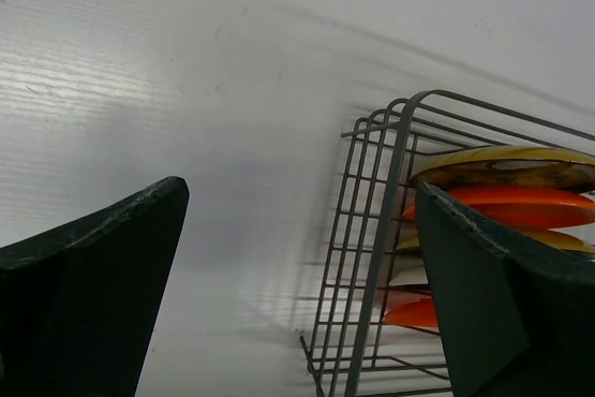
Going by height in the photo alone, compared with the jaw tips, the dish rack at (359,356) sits lower.
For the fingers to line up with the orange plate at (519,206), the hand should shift 14.1 cm to the right.
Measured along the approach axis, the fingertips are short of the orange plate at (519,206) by 6.4 cm.
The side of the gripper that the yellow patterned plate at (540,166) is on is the right.
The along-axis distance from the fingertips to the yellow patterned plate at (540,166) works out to 8.7 cm.
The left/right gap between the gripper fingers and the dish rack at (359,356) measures 3.2 cm to the right.
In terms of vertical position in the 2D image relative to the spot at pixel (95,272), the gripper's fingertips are further up.
